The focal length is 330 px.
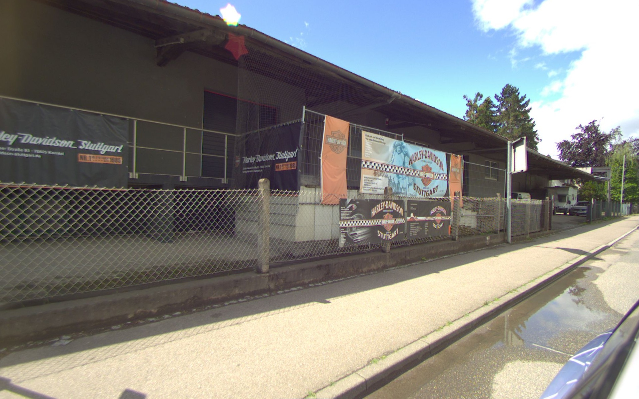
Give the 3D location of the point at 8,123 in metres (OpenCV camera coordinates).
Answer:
(-5.02, -1.14, 5.41)

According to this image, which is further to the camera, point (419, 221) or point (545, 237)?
point (545, 237)

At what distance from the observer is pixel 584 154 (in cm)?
6431

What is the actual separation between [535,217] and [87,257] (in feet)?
48.0

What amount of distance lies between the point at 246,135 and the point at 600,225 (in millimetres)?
23032

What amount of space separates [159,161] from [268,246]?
386cm

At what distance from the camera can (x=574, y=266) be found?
25.6 feet

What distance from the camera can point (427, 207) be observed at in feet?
24.2

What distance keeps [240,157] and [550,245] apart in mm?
10051

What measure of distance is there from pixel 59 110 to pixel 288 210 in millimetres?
4428

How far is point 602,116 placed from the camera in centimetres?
6177

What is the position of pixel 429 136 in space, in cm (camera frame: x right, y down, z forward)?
(609, -305, 1761)

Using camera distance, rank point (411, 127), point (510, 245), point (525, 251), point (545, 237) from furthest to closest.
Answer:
1. point (411, 127)
2. point (545, 237)
3. point (510, 245)
4. point (525, 251)

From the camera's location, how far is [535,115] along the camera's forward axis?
57529 millimetres

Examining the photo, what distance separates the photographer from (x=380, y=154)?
8046 mm

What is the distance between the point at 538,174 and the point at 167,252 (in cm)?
4068

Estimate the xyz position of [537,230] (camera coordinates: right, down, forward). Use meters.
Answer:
(9.11, 1.39, 13.52)

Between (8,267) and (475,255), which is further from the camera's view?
(475,255)

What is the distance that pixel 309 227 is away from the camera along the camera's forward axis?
6.54 metres

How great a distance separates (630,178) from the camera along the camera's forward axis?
146 ft

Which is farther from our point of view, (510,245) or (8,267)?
(510,245)

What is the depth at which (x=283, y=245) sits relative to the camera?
6.65 meters

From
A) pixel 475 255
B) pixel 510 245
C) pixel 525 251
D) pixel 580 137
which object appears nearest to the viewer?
pixel 475 255
